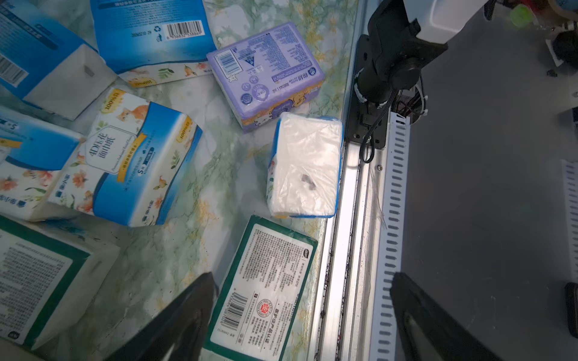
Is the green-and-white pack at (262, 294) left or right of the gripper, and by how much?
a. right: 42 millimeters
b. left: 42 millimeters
b.

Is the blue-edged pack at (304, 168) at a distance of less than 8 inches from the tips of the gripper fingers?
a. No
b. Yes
b.

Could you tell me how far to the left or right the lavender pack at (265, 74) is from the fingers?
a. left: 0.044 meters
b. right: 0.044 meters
a.

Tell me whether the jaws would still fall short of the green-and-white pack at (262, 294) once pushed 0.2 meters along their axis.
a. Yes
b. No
b.

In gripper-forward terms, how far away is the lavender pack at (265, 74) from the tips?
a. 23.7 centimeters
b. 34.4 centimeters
a.

